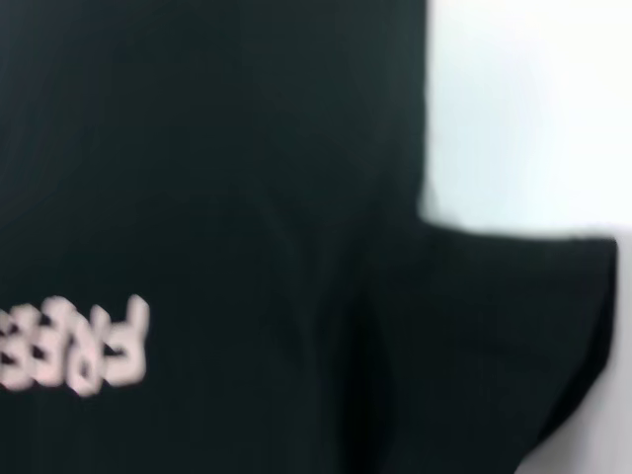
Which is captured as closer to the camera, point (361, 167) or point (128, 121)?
point (361, 167)

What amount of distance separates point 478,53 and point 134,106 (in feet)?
0.847

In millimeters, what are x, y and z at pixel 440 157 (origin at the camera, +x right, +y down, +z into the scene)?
(54, -37, 273)

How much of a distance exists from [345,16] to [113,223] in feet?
0.673

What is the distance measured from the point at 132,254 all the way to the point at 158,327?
0.061 metres

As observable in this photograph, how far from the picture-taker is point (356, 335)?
0.886 ft

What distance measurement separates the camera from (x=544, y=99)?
252 millimetres

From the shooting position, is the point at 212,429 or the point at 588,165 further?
the point at 212,429

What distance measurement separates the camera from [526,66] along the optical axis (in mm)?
261

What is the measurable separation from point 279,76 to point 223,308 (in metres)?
0.139

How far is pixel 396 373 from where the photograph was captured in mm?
254

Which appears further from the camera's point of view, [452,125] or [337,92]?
[337,92]

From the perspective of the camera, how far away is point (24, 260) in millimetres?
461

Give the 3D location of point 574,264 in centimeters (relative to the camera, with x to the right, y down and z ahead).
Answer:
(9.4, 0.9, 22.5)

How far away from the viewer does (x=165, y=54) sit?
429mm

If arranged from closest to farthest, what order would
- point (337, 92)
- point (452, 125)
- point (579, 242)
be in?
point (579, 242)
point (452, 125)
point (337, 92)

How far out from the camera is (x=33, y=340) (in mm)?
422

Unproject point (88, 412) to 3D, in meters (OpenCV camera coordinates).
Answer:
(-0.141, 0.105, 0.365)

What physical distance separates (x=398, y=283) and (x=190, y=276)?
0.137 meters

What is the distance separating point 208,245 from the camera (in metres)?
0.346

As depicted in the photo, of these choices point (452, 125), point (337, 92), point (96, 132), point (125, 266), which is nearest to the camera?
point (452, 125)

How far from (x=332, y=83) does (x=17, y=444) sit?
0.311 meters

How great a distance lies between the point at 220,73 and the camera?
15.18 inches
